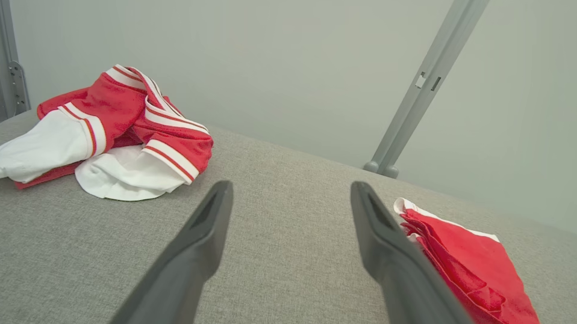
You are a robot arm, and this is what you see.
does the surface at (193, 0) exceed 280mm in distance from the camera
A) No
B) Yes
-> B
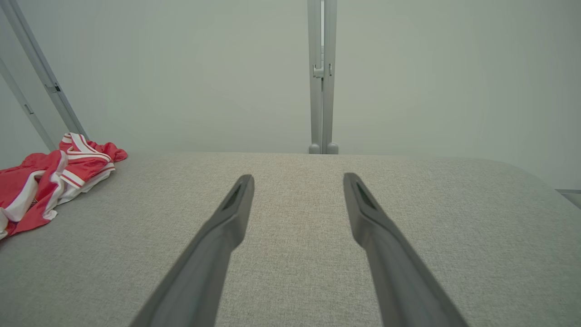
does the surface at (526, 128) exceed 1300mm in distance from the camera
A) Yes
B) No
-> B
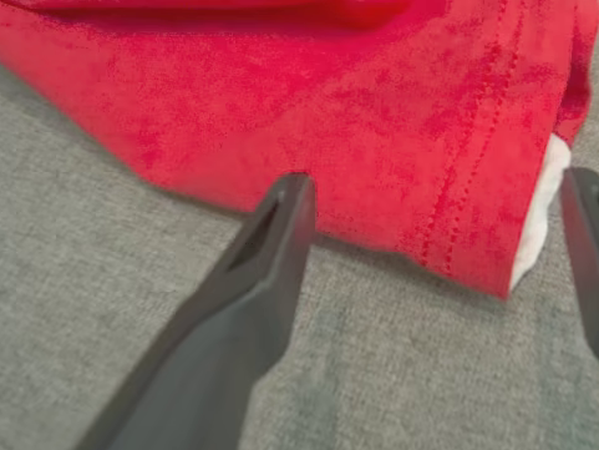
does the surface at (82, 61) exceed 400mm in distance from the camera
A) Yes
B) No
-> B
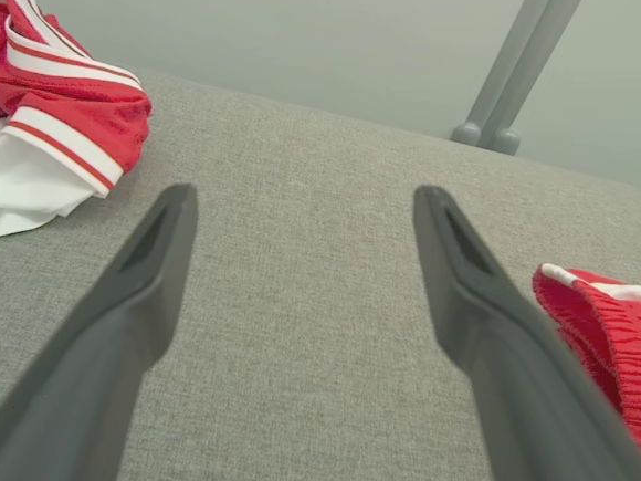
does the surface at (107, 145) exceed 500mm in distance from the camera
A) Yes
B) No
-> B
